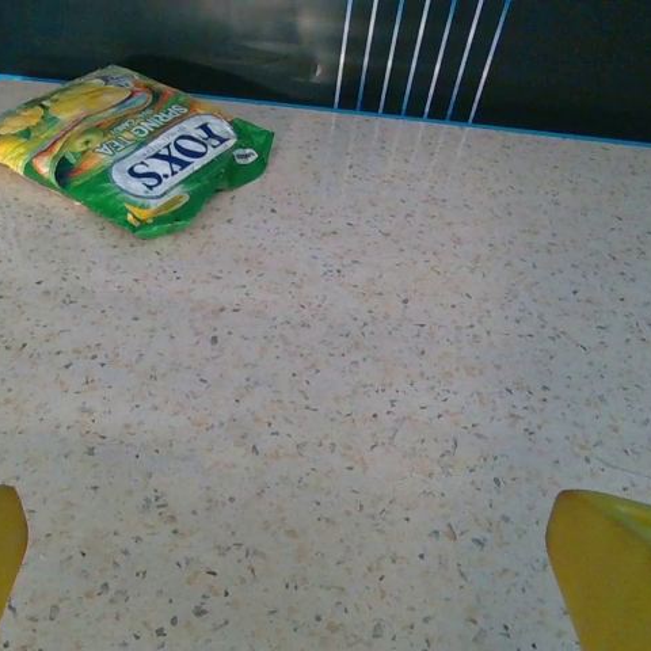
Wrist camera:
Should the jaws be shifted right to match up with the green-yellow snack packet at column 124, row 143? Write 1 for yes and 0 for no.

0

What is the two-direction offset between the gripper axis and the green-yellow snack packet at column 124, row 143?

9.4 centimeters left, 2.8 centimeters up

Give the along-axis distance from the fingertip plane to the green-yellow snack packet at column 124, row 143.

24.8 centimeters

